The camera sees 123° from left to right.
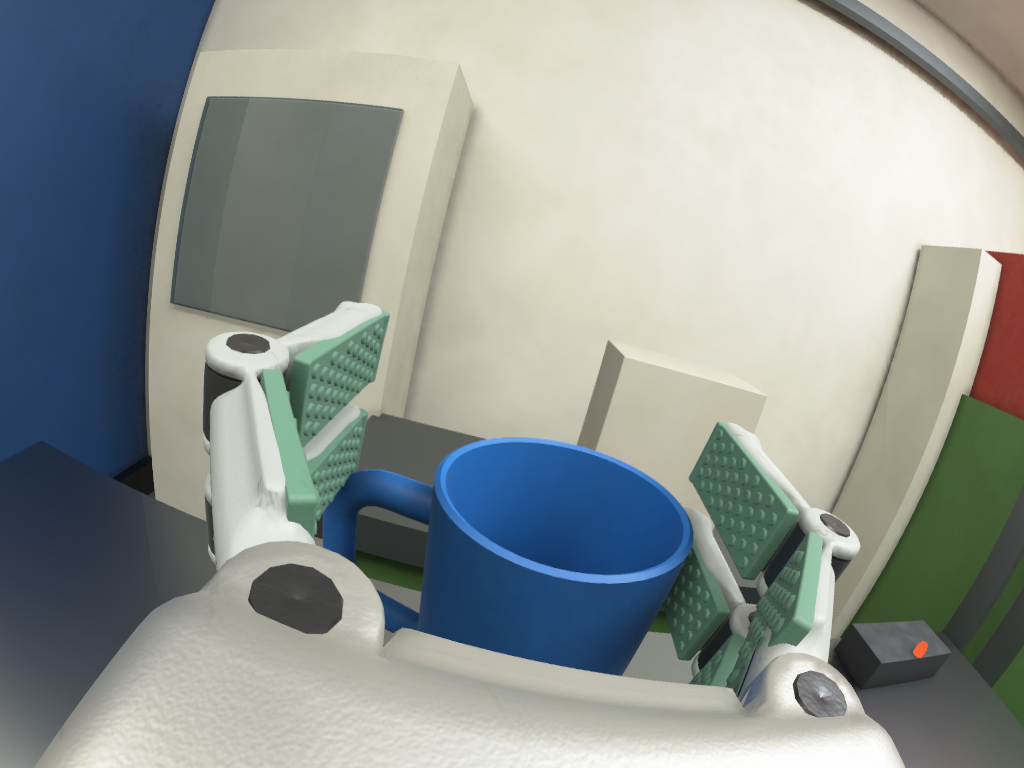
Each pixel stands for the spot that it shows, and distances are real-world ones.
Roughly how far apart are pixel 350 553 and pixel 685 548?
101mm

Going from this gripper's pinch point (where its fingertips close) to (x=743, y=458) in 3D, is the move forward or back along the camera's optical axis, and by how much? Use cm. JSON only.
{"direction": "back", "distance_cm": 1.8}

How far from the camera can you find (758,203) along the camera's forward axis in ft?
4.458

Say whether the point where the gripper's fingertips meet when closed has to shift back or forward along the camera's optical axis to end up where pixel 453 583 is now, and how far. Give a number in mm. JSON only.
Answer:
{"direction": "back", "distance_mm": 24}

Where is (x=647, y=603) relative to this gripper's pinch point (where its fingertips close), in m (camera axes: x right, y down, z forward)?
(0.026, 0.030, -0.029)

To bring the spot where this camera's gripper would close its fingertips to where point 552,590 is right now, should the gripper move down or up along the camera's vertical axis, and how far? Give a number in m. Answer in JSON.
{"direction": "down", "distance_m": 0.021}

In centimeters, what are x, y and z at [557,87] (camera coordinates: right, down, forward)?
(14.2, -92.3, 128.8)

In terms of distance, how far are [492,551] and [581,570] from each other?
79 mm

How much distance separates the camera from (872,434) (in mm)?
1503

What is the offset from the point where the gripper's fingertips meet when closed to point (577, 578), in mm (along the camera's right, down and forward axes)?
(8, 18, -38)

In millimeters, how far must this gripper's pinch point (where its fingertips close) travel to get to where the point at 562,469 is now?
31

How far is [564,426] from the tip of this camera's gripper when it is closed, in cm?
146.2

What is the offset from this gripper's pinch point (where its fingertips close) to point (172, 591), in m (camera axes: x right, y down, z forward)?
(-0.407, 0.225, 0.301)

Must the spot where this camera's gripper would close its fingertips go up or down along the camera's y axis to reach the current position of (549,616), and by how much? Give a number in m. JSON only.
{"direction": "down", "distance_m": 0.029}

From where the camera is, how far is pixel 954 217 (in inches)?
51.34

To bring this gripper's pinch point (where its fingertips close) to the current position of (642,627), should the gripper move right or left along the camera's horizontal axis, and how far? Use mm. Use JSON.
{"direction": "right", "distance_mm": 27}

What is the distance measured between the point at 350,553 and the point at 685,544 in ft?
0.331

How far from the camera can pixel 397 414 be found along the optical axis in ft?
4.800

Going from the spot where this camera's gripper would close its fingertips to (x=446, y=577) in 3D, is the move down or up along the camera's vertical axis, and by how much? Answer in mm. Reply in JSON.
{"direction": "down", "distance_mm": 25}

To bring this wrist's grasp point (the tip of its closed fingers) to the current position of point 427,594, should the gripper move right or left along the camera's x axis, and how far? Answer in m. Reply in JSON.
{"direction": "left", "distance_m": 0.028}
